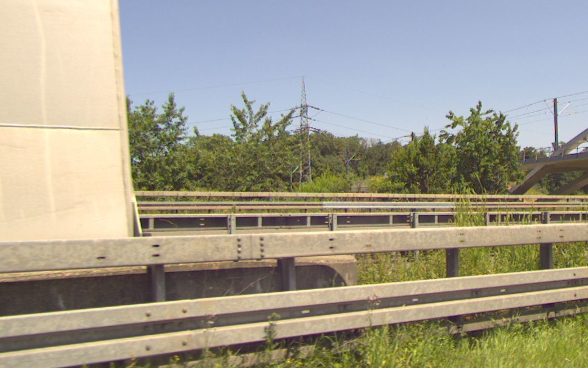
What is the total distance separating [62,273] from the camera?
3.75 metres

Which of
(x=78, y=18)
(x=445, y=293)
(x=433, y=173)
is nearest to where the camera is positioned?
(x=78, y=18)

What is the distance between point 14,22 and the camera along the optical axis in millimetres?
4163

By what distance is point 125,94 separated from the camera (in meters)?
27.4

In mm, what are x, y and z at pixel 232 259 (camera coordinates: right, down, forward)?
(-453, 545, 4225)

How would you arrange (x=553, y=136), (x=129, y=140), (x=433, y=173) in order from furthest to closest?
(x=553, y=136)
(x=433, y=173)
(x=129, y=140)

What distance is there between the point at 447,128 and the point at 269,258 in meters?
31.9

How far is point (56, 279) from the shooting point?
3711mm

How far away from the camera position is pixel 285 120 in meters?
29.1

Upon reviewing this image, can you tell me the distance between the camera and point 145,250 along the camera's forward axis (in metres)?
3.72

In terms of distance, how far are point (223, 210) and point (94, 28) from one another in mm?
2699

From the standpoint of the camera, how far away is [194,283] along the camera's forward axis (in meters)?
4.12

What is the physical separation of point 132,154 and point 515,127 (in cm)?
2275

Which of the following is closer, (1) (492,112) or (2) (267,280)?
(2) (267,280)

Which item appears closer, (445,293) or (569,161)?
(445,293)

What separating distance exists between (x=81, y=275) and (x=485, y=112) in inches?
1368

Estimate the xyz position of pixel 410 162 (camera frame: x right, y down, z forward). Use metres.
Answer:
(6.54, -1.17, 30.38)

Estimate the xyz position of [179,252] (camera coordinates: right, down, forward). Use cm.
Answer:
(-76, 44, 382)

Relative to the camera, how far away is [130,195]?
24.9m

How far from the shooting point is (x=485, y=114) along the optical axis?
35266mm

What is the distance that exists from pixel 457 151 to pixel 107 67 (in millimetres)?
31430

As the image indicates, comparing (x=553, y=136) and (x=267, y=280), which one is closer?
(x=267, y=280)

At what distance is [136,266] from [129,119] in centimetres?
2242
